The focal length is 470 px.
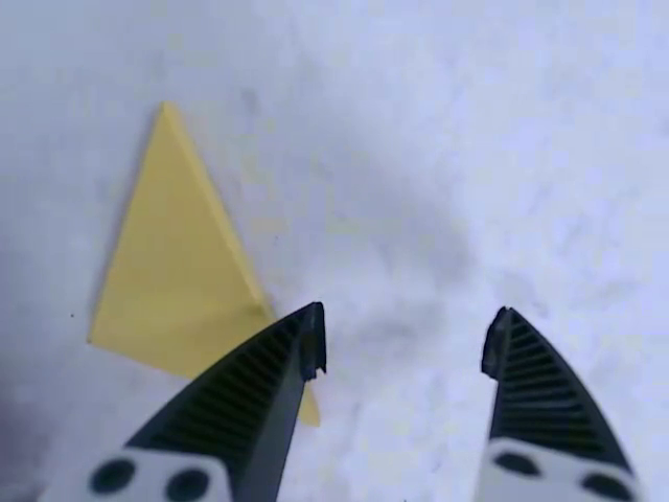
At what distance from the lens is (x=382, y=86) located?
0.398 feet

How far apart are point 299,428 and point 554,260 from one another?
0.089 meters

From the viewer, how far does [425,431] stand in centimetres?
14.4

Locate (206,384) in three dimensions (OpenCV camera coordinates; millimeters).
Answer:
(-28, 27, 94)

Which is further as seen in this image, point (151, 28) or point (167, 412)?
point (151, 28)

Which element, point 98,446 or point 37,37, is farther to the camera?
point 98,446

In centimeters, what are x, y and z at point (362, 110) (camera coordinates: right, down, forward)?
(0.4, -3.7, 12.2)

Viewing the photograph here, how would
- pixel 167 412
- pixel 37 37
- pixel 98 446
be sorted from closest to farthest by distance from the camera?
pixel 167 412 < pixel 37 37 < pixel 98 446

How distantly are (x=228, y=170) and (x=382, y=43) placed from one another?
0.051 metres

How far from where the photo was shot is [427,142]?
4.93 inches

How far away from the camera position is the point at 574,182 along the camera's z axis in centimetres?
13.1

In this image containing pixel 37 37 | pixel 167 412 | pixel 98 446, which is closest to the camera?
pixel 167 412

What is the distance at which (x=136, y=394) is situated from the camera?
13.5 cm

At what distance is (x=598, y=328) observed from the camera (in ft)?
0.461

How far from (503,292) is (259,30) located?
0.096 metres

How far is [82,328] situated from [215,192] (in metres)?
0.053

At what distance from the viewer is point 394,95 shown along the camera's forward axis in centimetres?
12.2

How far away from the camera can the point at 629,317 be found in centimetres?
14.1

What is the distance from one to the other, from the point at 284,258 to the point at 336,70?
51mm

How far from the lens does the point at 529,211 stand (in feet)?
0.431

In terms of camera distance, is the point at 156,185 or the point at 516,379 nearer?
the point at 516,379

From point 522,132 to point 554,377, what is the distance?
6.5 cm

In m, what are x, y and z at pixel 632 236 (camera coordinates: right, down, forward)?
(0.082, -0.004, 0.136)
